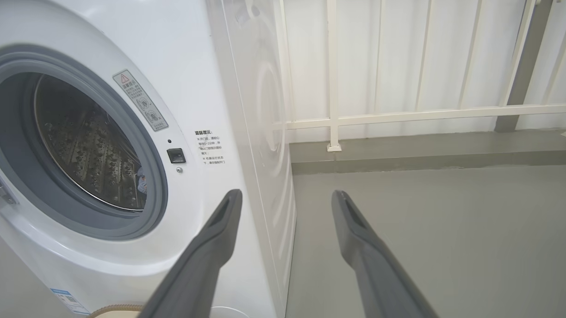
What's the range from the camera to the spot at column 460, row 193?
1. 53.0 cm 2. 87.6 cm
2
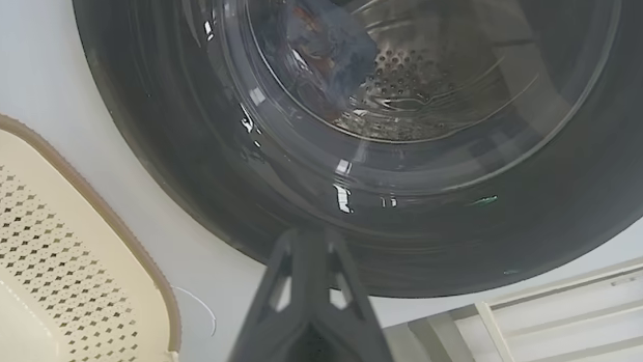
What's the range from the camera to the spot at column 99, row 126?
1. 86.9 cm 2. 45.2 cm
2
